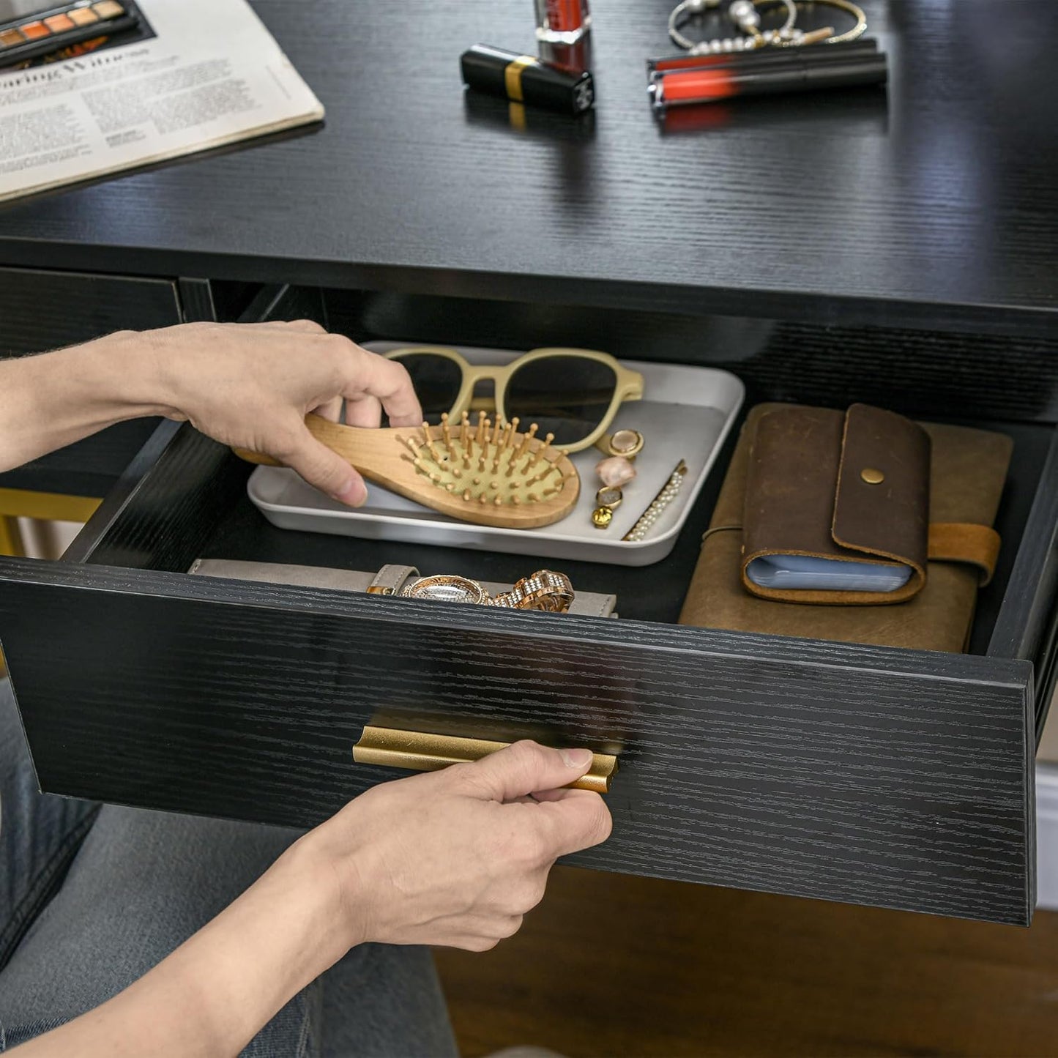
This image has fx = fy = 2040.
Question: Check which of the black and gold lipstick tube at (527, 80) and the gold watch at (518, 597) is farther from the camera.
Answer: the black and gold lipstick tube

Question: What distance separates the wooden hairbrush at (459, 468) from the camera, in meters?
Answer: 0.99 metres

Question: Find the distance between the cream sunglasses and the camera. Report lengths in meters.
Answer: 1.05 metres

